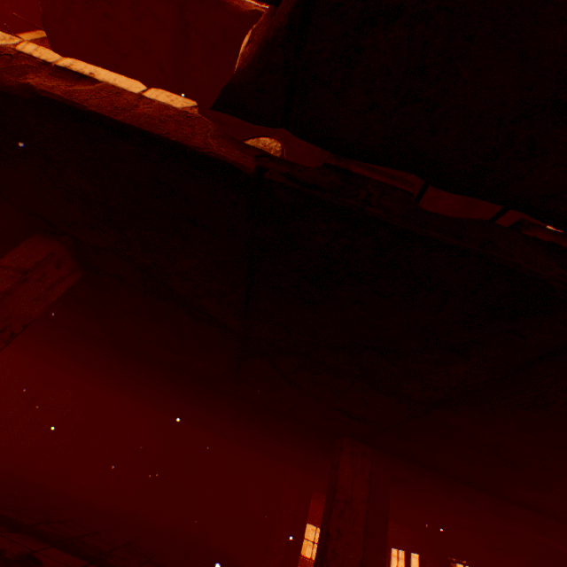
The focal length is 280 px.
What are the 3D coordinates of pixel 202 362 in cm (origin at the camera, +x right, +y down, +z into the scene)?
(-144, 141, 505)

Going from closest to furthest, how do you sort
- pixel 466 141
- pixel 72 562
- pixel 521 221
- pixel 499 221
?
pixel 466 141 → pixel 521 221 → pixel 72 562 → pixel 499 221

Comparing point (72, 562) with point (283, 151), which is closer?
point (283, 151)

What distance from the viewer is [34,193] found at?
2.39 meters

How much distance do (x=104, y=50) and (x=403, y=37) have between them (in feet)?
18.2

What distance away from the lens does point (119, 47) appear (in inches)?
177

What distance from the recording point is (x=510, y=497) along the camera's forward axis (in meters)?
4.93

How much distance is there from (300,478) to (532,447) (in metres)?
7.38

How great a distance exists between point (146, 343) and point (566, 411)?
18.8 ft

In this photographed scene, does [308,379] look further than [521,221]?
Yes

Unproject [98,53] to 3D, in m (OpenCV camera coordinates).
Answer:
(-3.03, -3.77, 4.65)

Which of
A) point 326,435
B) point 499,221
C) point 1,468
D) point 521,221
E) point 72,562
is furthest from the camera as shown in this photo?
point 1,468

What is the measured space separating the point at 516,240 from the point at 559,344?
51.7 inches

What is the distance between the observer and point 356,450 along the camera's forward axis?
5156 mm

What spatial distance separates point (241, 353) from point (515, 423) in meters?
3.38

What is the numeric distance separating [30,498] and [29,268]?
17.9 ft

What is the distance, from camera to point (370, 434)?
16.0 ft

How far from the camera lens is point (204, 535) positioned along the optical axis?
7.75 m

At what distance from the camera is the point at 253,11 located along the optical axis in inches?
145

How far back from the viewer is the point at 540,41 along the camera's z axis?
1080 mm

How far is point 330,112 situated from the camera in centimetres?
149

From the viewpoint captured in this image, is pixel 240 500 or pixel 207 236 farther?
pixel 240 500

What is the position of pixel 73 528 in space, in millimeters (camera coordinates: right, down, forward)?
(-3514, 4091, 4734)
